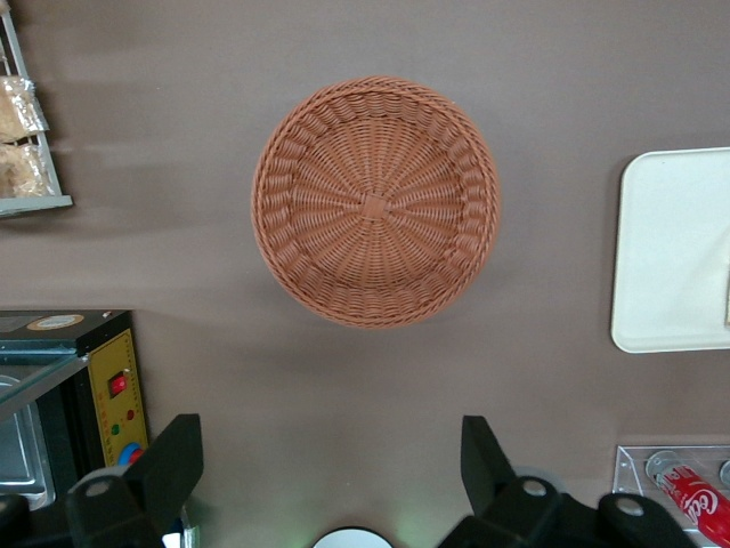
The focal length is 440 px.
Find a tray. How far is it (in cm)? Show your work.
Pixel: (672, 252)
Opposite edges: (670, 151), (670, 351)
Span in pixels = 351 - 151 = 200 px
True span ≈ 26.6 cm
Distance = focal length × true span / span in pixels = 440 × 26.6 / 200 = 58.5 cm
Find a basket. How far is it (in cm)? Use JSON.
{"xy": [376, 202], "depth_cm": 56.1}
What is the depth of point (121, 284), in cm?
61.3
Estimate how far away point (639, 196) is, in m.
0.559
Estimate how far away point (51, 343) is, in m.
0.503
